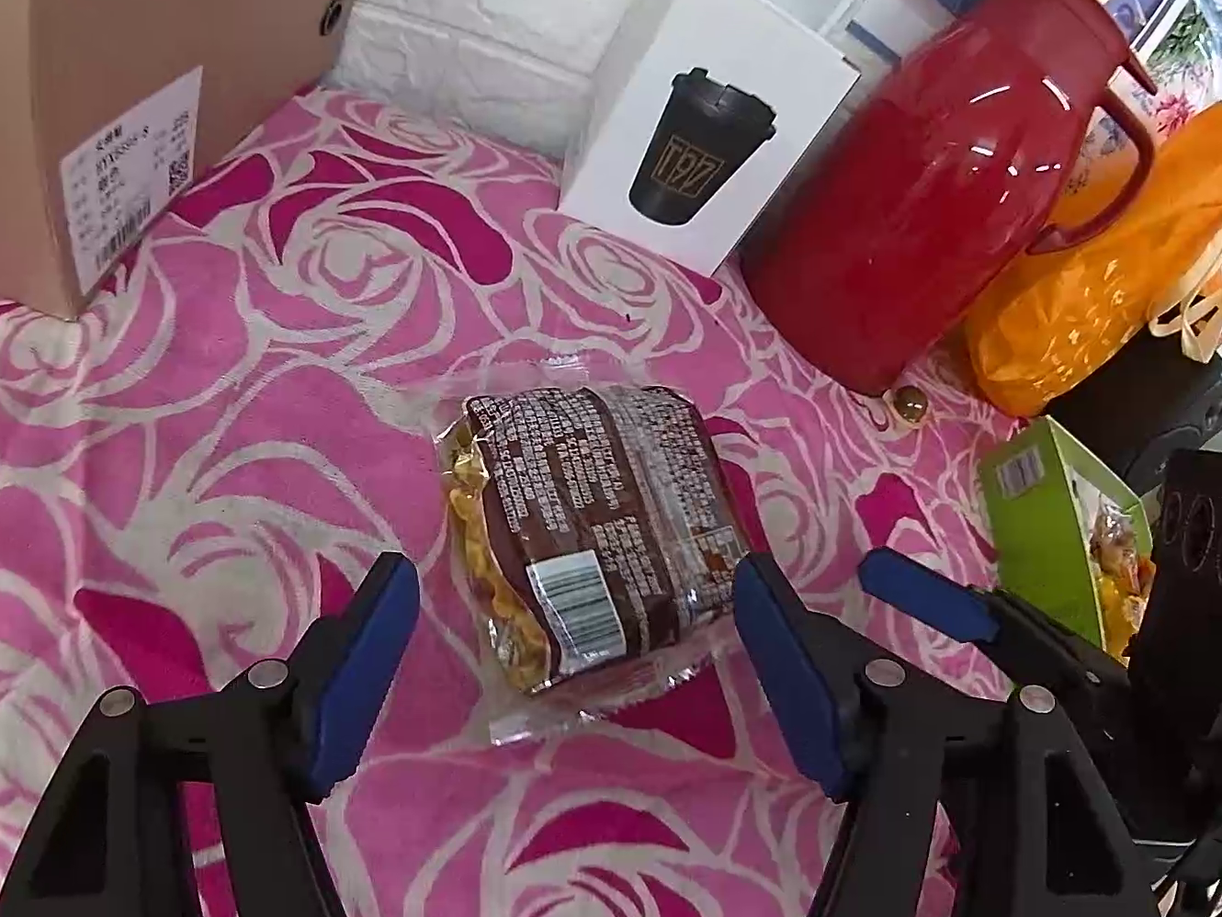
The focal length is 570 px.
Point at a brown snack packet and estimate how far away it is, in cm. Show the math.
Pixel: (588, 538)
Endpoints: (541, 389), (642, 657)
Size in the image = √((642 - 541)² + (657 - 389)²) = 286 px
Actual size ≈ 8.0 cm
Depth = focal length × actual size / size in the image = 570 × 8.0 / 286 = 15.9 cm
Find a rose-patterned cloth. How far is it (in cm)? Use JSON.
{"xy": [207, 456], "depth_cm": 13.7}
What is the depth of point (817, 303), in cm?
30.0
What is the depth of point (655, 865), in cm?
12.7
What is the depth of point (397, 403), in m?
0.17
